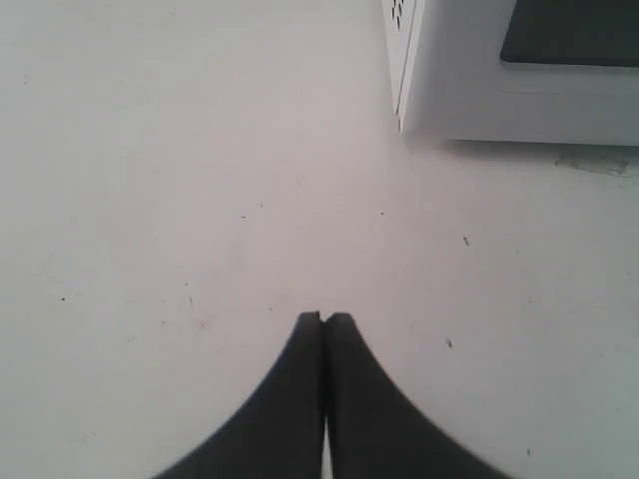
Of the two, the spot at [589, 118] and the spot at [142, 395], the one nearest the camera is the spot at [142, 395].
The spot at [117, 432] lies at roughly 8 in from the camera.
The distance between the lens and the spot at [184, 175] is 13 in.
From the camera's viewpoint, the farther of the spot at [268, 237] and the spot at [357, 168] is the spot at [357, 168].
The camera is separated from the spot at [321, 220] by 12 in.
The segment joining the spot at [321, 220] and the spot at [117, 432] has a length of 6 in.
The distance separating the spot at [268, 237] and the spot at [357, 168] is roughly 4 in.
